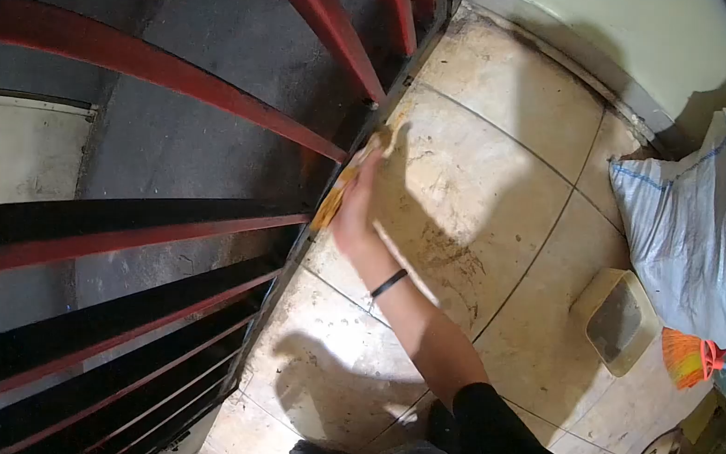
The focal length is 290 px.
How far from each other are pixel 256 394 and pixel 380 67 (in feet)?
2.387

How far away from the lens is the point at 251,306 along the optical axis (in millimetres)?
442

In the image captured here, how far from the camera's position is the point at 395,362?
19.44 inches

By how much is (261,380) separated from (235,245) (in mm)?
336

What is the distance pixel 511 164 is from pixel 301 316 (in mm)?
478

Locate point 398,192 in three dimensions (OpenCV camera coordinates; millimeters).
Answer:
(60, -58, 477)

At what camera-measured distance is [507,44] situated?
406 millimetres

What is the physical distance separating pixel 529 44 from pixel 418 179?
36.1 cm

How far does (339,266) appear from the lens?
508mm

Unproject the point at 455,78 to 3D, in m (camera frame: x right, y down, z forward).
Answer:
(0.166, -0.263, 0.438)

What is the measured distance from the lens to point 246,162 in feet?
2.169

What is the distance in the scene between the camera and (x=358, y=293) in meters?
0.504

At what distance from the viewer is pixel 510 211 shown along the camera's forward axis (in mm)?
434

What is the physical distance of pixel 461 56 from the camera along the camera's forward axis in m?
0.431

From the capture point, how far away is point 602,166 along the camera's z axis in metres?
0.382

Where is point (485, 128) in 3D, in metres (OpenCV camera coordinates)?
(0.210, -0.168, 0.436)
